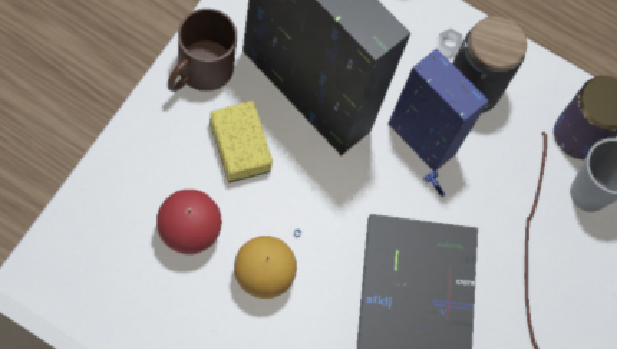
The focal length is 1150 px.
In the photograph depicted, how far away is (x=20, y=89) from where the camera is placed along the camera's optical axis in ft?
7.05

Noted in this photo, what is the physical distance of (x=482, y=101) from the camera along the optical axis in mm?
1363

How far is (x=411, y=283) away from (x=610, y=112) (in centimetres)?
32.6

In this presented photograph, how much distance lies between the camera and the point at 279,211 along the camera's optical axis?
146.5 cm

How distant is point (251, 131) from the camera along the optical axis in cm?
146.2

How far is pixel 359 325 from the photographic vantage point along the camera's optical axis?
1.41 meters

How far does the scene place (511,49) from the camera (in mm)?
1426

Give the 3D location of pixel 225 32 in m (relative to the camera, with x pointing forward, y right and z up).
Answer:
(1.494, -0.108, 0.185)

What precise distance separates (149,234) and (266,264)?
169 millimetres

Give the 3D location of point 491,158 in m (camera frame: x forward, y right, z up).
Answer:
(1.524, 0.241, 0.021)

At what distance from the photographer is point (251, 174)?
1467 millimetres

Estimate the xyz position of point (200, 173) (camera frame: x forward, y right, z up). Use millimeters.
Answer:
(1472, -140, 2)

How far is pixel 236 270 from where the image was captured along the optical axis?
1.38 meters

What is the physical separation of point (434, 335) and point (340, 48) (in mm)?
376

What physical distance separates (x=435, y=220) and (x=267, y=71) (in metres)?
0.29

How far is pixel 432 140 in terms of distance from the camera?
57.09 inches
